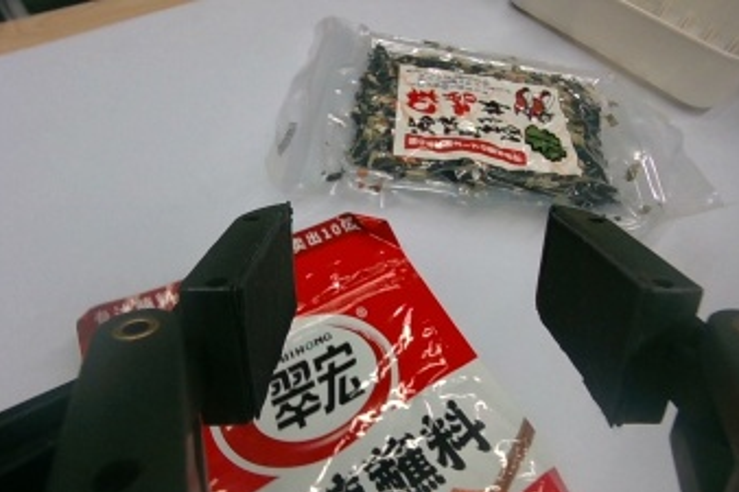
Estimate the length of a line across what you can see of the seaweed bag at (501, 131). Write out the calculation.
Real size ≈ 27.2 cm
Opposite edges: (287, 101), (685, 157)
Size in pixels = sqrt((685 - 287)^2 + (157 - 101)^2) = 402 px
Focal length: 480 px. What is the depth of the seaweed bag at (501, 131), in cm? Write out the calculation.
Distance from the camera = focal length * real size / size in pixels = 480 * 27.2 / 402 = 32.5 cm
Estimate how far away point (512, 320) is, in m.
0.25
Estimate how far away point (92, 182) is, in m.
0.27
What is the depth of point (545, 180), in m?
0.29
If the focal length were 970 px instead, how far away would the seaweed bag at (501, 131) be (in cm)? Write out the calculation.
Distance from the camera = focal length * real size / size in pixels = 970 * 27.2 / 402 = 65.6 cm
